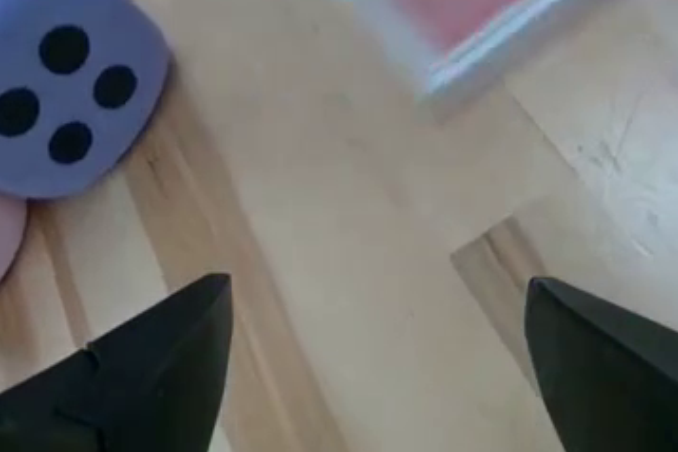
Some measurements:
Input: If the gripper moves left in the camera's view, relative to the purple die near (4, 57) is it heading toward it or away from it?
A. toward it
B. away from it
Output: A.
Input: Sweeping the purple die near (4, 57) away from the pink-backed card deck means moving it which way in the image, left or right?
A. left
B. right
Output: A.
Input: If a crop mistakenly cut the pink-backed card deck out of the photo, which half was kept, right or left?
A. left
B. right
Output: A.
